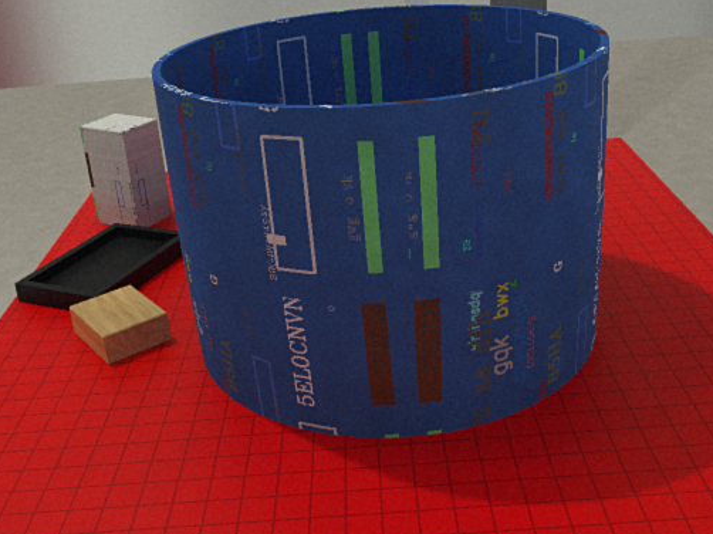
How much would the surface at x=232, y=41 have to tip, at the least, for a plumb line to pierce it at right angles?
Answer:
90 deg
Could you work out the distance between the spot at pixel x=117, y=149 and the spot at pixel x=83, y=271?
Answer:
4.4 in
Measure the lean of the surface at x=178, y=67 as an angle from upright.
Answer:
0 deg
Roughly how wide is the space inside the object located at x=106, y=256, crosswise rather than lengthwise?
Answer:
2.4 in
